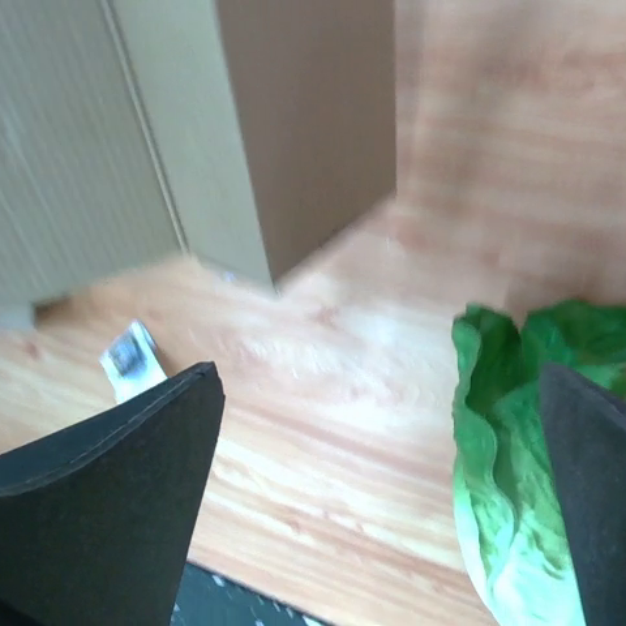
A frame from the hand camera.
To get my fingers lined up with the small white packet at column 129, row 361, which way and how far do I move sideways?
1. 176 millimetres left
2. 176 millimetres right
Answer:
1.
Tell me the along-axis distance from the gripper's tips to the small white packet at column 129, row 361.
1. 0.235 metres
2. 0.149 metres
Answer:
2.
